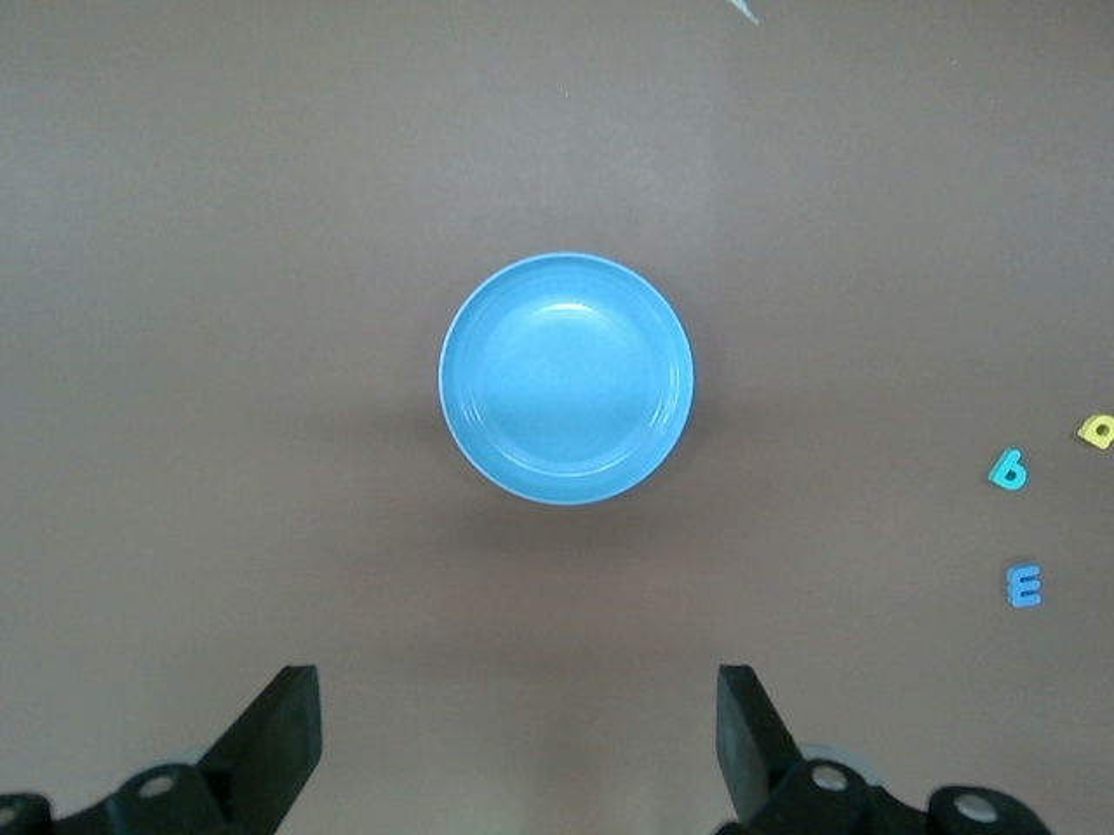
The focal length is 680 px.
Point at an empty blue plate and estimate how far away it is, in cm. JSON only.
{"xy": [566, 378], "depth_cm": 54.1}
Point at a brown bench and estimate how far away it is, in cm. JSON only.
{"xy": [209, 348], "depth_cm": 54.6}
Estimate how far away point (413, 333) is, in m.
0.541
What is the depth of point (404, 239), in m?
0.524
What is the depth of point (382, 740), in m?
0.626
